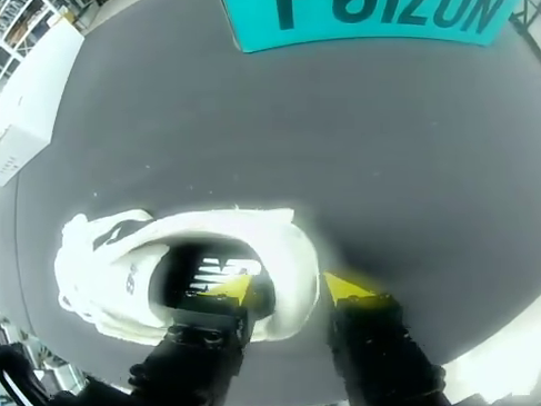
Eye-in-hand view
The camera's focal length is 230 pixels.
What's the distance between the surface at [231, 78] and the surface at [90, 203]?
approx 23.5 centimeters
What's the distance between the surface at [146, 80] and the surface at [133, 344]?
approx 33.1 centimeters
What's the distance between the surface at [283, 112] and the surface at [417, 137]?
approx 13.6 centimeters
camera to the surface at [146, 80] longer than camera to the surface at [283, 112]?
Yes
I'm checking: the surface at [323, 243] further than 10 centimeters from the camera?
Yes
